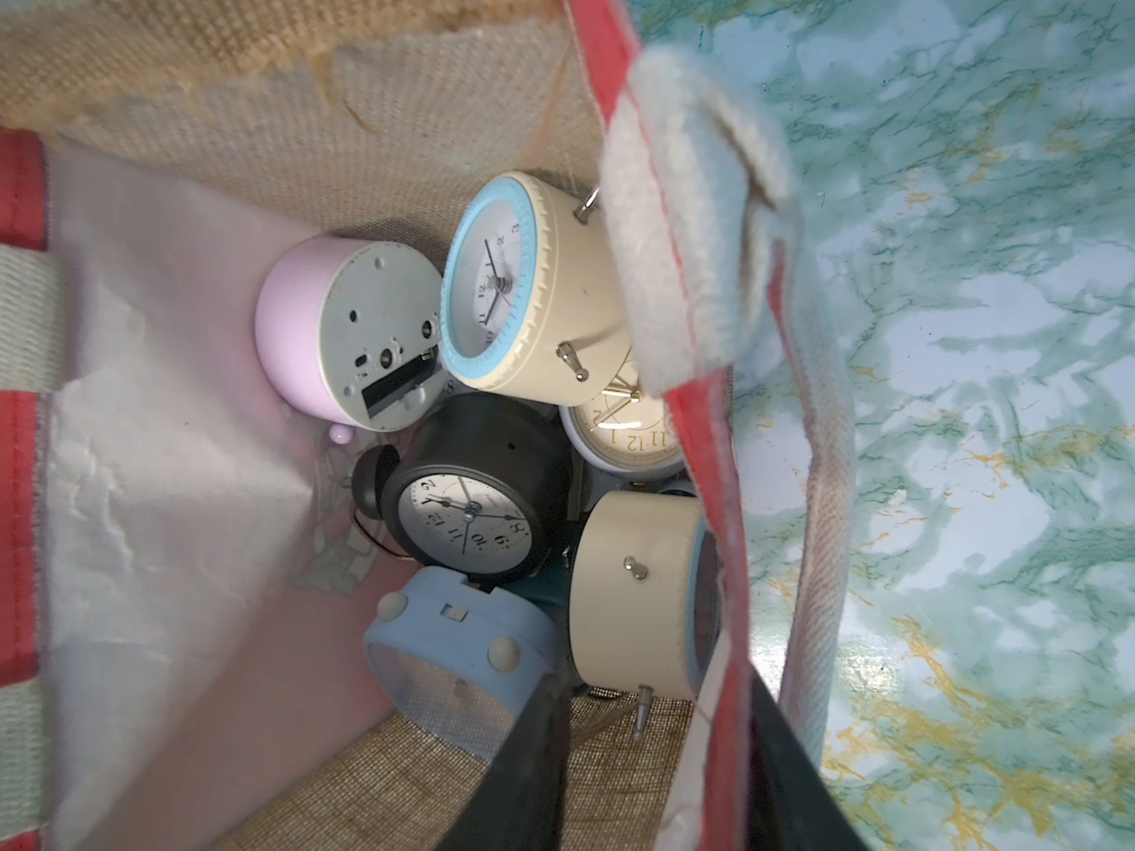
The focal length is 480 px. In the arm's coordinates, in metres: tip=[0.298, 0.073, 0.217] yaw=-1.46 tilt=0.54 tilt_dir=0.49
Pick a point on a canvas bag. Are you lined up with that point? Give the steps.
Canvas bag: pixel (367, 90)
Going straight down, the gripper lands at: (700, 520)
Offset right in the image ≈ -0.067 m
Offset up in the image ≈ 0.126 m
Image right, in the arm's axes = (cos(yaw), sin(yaw)) = (cos(-1.46), sin(-1.46)) = (0.111, -0.994)
Image up, in the arm's axes = (-sin(yaw), cos(yaw)) = (0.994, 0.111)
Move = offset right · image right + offset up · image up = -0.067 · (0.111, -0.994) + 0.126 · (0.994, 0.111) = (0.118, 0.081) m
Goal = tip + move = (0.298, 0.073) + (0.118, 0.081) = (0.416, 0.154) m
Distance to move = √(0.118² + 0.081²) = 0.143 m
Lined up (within 0.02 m)? 0.143 ≥ 0.02, so no
